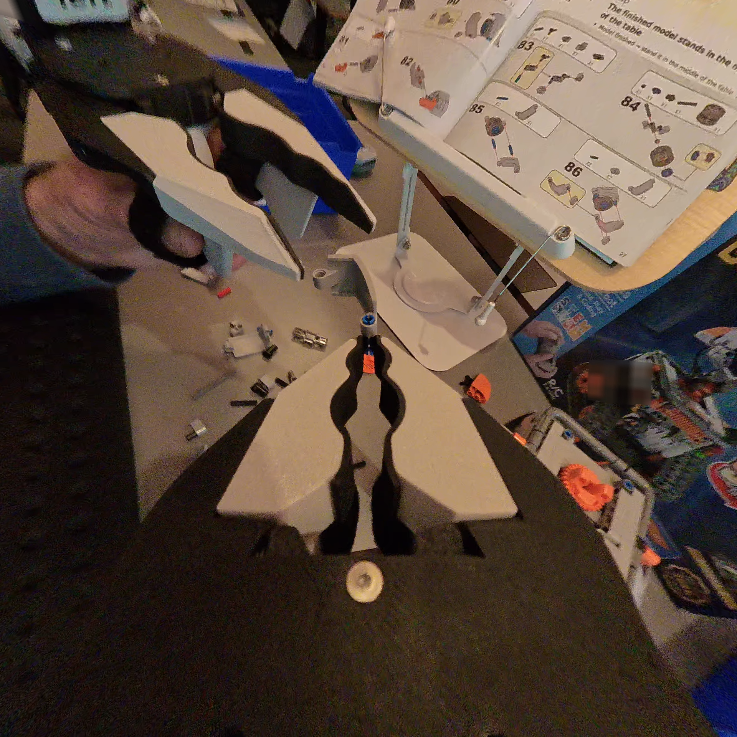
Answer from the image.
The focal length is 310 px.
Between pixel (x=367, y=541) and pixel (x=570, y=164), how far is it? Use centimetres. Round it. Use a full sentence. Pixel (x=570, y=164) and pixel (x=367, y=541) are 34 cm apart.
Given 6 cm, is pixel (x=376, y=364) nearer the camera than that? No.
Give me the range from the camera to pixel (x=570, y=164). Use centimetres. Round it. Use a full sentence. Pixel (x=570, y=164) has a depth from the camera of 24 cm.
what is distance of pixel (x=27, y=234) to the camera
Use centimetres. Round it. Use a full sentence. Pixel (x=27, y=234) is at a depth of 20 cm.
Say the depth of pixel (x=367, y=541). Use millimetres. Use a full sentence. Pixel (x=367, y=541) appears at a camera distance of 254 mm.
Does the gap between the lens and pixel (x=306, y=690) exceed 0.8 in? Yes.
